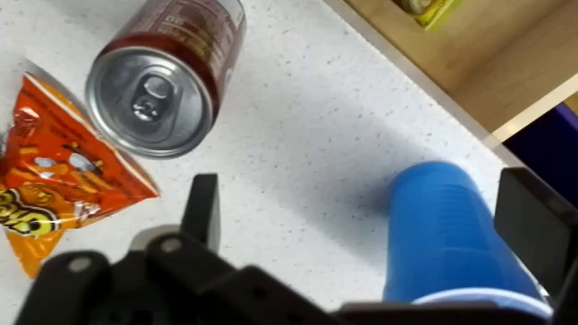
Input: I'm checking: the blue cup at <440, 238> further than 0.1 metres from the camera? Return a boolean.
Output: true
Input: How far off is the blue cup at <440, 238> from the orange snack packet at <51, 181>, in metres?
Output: 0.23 metres
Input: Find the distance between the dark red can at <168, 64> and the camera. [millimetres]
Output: 201 millimetres
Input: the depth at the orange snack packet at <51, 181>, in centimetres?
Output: 31 centimetres
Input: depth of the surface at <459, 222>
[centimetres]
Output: 29 centimetres
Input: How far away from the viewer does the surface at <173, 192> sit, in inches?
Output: 15 inches
